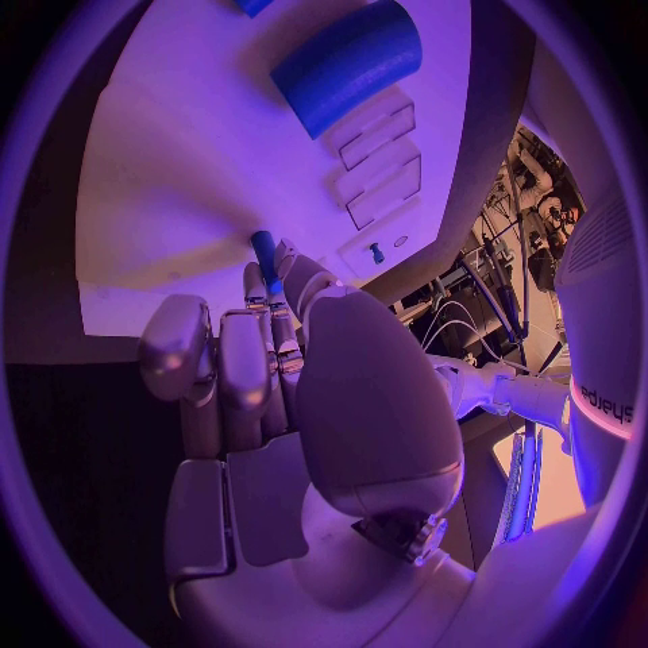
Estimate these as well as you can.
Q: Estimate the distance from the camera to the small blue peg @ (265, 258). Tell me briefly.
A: Depth: 12.9 centimeters.
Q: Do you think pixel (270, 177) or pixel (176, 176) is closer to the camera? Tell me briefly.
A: pixel (176, 176)
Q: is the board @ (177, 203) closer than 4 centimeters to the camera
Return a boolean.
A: false
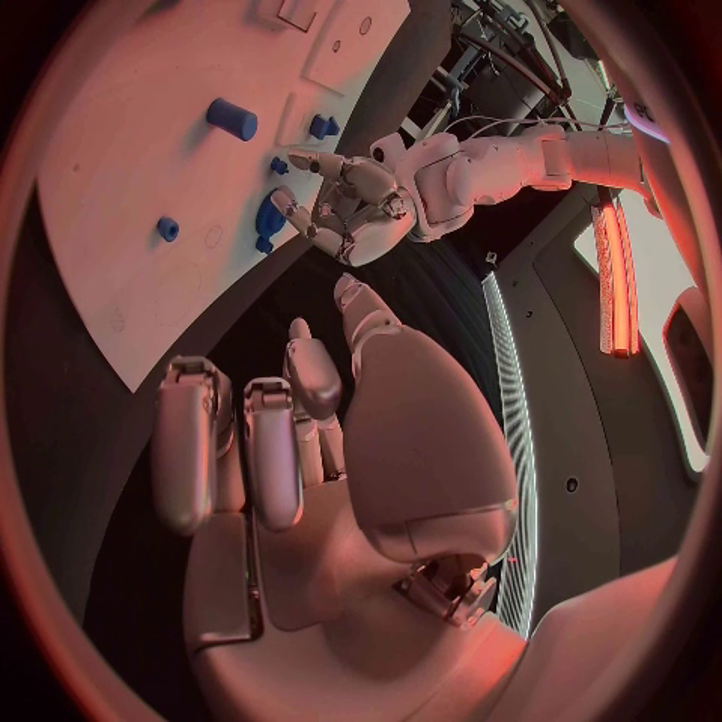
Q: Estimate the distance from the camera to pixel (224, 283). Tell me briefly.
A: Depth: 24.4 centimeters.
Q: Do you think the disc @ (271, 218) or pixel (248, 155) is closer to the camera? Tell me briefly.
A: pixel (248, 155)
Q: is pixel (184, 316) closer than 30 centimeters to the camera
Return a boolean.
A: true
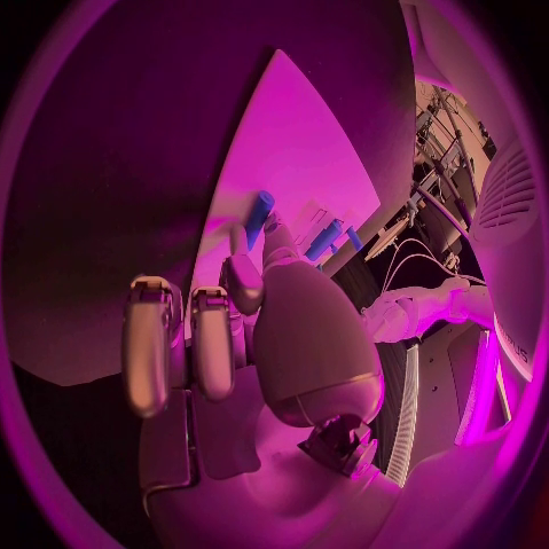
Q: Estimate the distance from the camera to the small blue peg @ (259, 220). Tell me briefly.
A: Depth: 13.2 centimeters.
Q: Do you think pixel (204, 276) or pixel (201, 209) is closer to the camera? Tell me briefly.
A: pixel (201, 209)
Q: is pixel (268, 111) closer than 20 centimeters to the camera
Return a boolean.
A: true
